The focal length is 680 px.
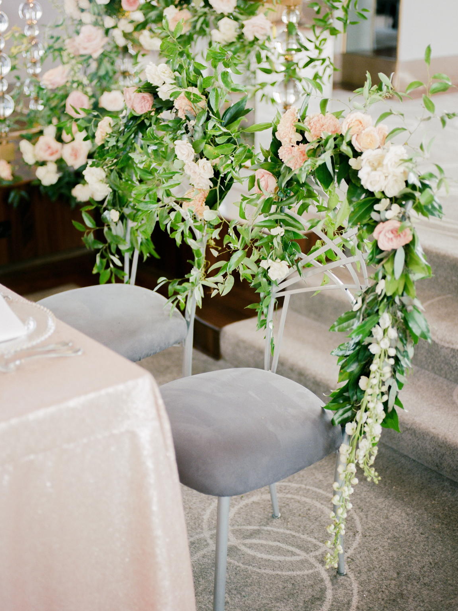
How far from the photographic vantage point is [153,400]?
37.3 inches

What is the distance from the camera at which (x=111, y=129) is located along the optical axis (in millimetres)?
1696

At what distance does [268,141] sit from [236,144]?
2.24 meters

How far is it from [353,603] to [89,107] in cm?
200

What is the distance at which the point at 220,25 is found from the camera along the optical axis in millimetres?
2357

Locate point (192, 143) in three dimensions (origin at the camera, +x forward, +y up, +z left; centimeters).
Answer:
(139, 33, 7)

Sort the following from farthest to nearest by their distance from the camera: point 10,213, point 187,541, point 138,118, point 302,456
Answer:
point 10,213, point 138,118, point 302,456, point 187,541

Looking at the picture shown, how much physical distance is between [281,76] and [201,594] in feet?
8.45

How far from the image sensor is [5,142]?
9.46 ft

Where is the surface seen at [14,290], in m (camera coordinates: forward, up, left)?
(3.00, 0.07, 0.95)

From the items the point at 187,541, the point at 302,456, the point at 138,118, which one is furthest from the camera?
the point at 138,118

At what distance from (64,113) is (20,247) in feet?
2.06

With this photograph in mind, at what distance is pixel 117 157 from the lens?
5.65ft

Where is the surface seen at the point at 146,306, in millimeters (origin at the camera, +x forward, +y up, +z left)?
(1817, -3, 221)

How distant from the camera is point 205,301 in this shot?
2.68m

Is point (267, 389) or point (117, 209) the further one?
point (117, 209)

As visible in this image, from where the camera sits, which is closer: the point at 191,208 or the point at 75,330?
the point at 75,330

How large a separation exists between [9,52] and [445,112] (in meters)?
2.67

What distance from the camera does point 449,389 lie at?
2011 millimetres

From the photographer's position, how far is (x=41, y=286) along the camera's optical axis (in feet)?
10.2

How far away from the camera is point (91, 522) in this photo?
98 centimetres

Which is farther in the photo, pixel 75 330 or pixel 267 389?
pixel 267 389

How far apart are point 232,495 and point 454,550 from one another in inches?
27.7
